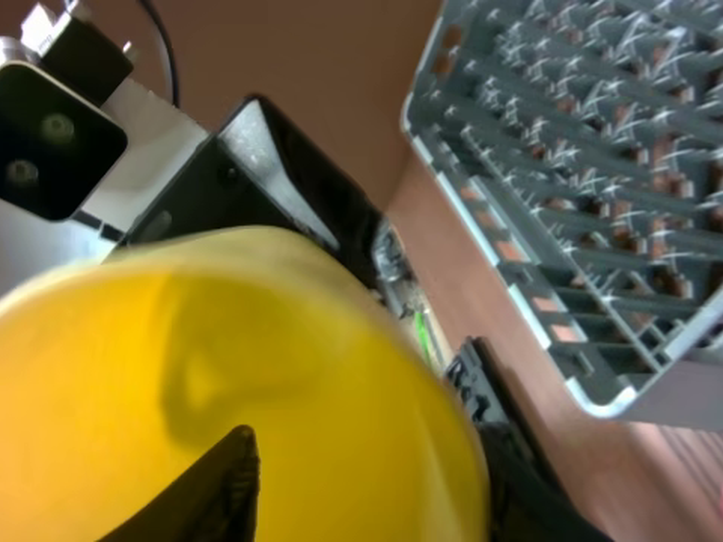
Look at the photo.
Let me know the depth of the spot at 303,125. 78.5 cm.
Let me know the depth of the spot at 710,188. 35.5 cm.
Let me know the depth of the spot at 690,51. 37.1 cm.
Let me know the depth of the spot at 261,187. 17.2 cm.
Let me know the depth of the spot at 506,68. 57.0 cm.
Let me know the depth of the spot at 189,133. 24.6 cm.
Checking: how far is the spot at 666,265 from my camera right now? 37.3 cm.
